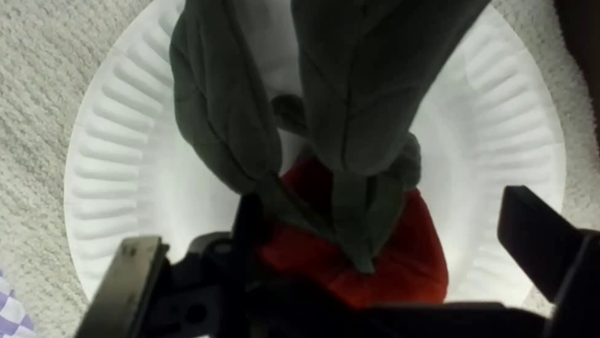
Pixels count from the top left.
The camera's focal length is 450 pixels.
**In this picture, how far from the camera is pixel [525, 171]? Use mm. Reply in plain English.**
Looking through the camera, pixel [525, 171] is about 217mm away.

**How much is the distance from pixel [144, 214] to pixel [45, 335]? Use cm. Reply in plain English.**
The actual distance between pixel [144, 214] and pixel [45, 335] is close to 7.3cm.

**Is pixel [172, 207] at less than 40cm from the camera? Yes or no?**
yes

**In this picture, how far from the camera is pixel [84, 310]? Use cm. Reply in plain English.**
The distance between the lens and pixel [84, 310] is 21.1cm.

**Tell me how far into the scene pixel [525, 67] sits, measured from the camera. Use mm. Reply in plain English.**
From where the picture was taken, pixel [525, 67] is about 202mm away.

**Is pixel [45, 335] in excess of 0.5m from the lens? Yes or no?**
no

